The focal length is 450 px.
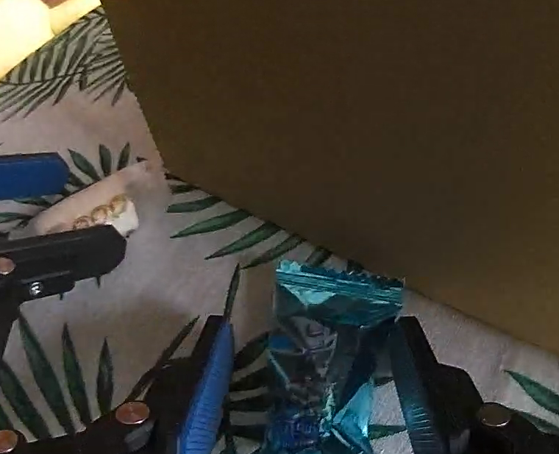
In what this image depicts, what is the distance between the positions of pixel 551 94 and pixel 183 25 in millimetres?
80

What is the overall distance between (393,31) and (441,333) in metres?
0.089

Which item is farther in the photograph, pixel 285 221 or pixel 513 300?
pixel 285 221

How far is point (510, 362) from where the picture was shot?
0.114 metres

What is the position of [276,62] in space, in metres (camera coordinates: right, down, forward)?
(-0.001, -0.034, 0.090)

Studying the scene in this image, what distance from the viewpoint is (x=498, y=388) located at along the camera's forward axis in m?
0.111

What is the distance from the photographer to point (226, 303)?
0.455ft

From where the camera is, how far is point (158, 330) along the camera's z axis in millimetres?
136

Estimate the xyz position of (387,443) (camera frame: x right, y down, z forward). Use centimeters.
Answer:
(2.8, 5.7, 10.7)

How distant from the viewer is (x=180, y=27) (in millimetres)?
99

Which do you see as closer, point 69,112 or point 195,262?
point 195,262

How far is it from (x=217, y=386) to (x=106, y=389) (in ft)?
0.158

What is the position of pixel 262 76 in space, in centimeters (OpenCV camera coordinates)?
(-0.4, -3.3, 9.6)

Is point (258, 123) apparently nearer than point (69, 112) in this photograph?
Yes

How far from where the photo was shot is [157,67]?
0.389 feet

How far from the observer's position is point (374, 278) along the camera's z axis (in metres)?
0.124

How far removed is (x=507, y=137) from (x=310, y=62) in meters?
0.040

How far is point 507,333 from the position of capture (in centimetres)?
11.7

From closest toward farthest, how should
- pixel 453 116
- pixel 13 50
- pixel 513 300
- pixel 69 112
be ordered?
pixel 453 116 → pixel 513 300 → pixel 69 112 → pixel 13 50

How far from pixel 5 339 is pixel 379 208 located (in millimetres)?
100

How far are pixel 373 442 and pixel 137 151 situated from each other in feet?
0.479

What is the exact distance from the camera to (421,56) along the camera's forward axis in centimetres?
6.8

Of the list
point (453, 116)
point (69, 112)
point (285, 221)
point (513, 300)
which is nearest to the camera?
point (453, 116)
